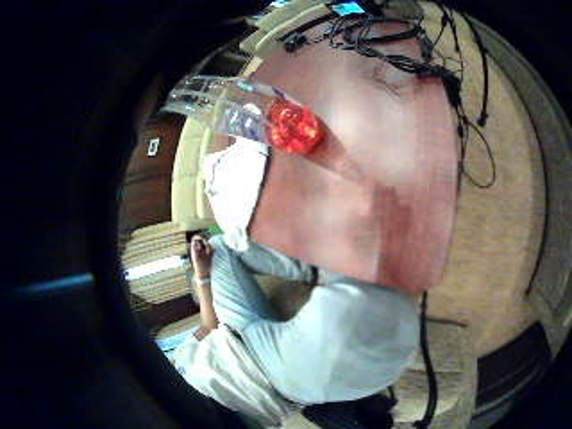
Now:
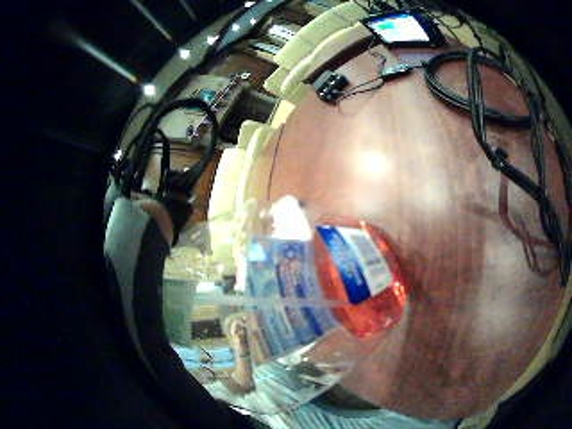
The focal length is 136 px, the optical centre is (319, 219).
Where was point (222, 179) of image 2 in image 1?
[187, 134]
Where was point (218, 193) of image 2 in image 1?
[183, 149]
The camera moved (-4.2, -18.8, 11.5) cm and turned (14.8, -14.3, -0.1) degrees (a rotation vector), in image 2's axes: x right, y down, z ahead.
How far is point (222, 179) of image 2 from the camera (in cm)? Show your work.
In image 1: (187, 134)
Lens distortion: too large to triangulate
Depth: about 141.1 cm
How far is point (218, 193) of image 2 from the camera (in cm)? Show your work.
In image 1: (183, 149)
Lens distortion: too large to triangulate
Depth: about 138.4 cm
